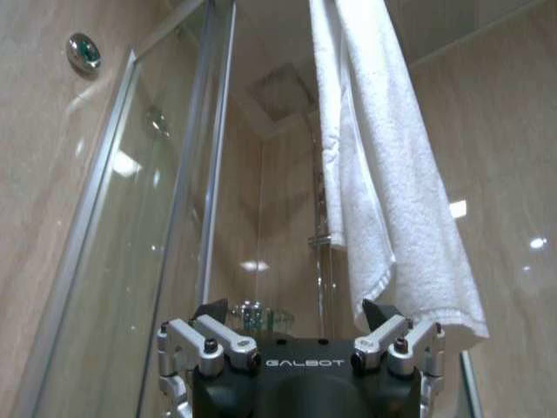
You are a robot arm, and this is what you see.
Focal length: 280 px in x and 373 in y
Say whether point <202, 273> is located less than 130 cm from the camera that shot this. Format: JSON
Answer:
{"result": true}
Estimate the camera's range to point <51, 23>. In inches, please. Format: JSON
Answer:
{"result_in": 32.9}
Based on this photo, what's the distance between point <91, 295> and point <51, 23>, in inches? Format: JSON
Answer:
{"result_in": 24.5}
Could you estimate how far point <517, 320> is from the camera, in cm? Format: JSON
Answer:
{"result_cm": 93.5}
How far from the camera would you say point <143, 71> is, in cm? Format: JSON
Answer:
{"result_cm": 98.9}
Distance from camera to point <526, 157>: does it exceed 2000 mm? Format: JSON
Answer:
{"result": false}
